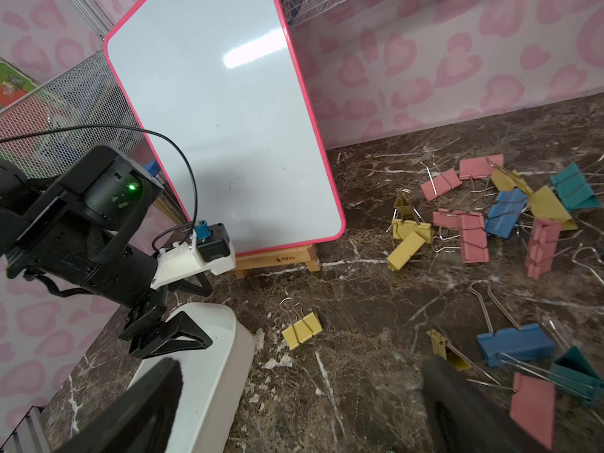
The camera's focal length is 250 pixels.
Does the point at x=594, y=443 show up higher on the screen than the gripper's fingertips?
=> no
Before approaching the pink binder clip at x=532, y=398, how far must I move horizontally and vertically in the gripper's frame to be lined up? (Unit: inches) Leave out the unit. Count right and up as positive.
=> (7.5, -4.7)
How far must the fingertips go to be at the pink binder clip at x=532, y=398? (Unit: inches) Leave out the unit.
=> 9.2
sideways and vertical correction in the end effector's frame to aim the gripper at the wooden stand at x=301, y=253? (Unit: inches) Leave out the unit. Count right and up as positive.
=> (0.1, -4.2)
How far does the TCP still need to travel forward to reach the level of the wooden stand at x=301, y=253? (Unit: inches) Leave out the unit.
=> 9.8
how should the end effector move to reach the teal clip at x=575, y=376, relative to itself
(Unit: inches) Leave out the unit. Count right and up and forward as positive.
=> (8.0, -3.4, 2.3)
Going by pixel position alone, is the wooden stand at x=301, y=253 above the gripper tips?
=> yes
